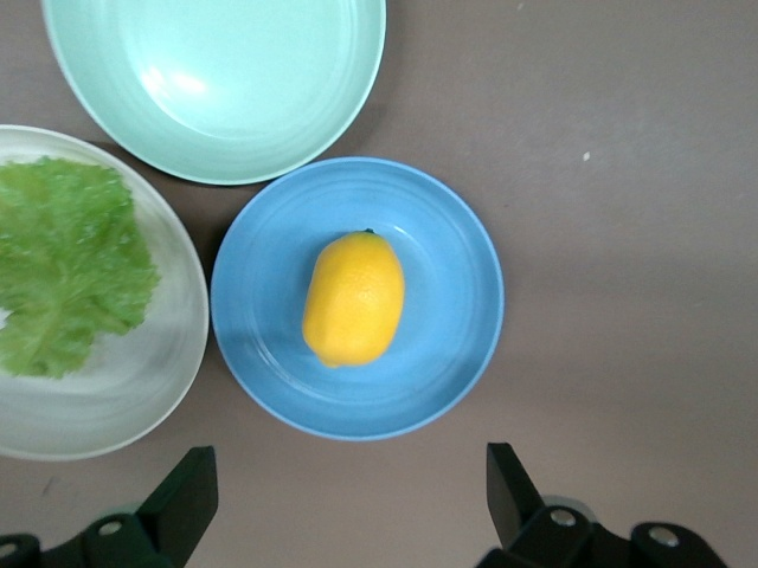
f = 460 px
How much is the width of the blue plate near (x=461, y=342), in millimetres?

Around 201 mm, I'd say.

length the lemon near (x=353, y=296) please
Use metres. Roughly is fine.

I'd say 0.09 m.

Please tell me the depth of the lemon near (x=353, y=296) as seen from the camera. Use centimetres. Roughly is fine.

Estimated at 28 cm.

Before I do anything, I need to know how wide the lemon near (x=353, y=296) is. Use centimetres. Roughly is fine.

6 cm or so.

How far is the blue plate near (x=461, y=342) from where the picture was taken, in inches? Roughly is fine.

13 in.

